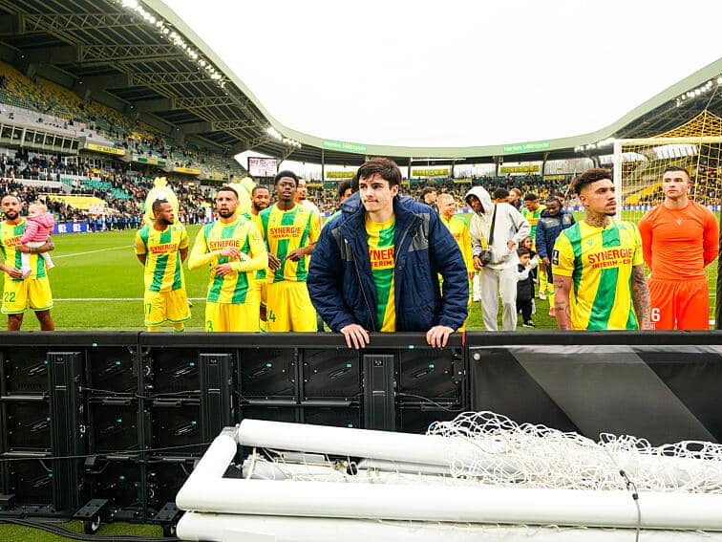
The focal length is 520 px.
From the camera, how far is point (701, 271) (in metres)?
4.43

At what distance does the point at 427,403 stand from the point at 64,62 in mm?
39796

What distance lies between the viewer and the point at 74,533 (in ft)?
7.88

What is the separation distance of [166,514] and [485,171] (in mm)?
71093

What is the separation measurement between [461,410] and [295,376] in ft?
2.72

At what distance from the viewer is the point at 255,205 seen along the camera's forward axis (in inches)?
260

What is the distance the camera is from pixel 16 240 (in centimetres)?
642

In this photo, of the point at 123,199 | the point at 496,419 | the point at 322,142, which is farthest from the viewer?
the point at 322,142

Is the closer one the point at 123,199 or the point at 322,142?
the point at 123,199

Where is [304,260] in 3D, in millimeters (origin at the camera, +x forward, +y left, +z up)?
(5472, 599, 111)

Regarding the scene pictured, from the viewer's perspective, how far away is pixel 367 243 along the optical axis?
273 centimetres

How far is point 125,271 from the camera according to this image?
13685mm

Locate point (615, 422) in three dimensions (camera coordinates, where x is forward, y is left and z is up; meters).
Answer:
(2.39, -1.14, -0.68)

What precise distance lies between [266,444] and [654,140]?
5.80 m

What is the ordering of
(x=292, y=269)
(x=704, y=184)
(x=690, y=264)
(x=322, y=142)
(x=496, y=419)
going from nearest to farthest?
(x=496, y=419), (x=690, y=264), (x=292, y=269), (x=704, y=184), (x=322, y=142)

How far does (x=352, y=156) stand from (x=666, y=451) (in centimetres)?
6638

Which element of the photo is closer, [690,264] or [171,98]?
[690,264]

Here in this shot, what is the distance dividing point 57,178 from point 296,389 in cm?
3741

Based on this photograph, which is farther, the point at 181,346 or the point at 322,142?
the point at 322,142

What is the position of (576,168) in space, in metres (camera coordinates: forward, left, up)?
(64.01, -25.94, 12.34)

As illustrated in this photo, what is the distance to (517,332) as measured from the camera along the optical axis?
2.51 m

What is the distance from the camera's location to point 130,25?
27.5 metres

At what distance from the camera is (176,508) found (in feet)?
8.50
